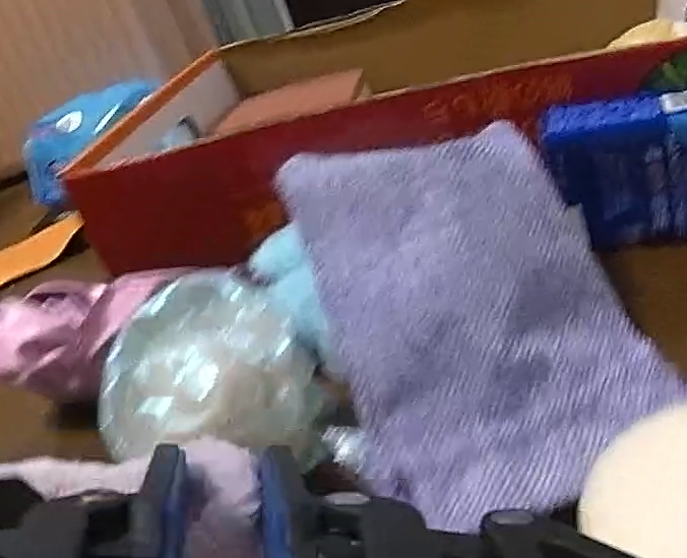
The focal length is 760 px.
Estimate depth: the spot at (566, 399). Report lengths in inches. Digits only.
Answer: 7.5
Compared with the spot at (299, 411), is the spot at (621, 177) closer to the camera?
Answer: No
What's the camera's distance to the spot at (520, 461) (inches)? Digits only.
Answer: 7.2
What's the distance to the spot at (165, 277) from the camera position (inches)? Digits only.
Answer: 9.9
Which object lies further away from the lens, the spot at (403, 520) or the spot at (61, 206)?
Answer: spot at (61, 206)
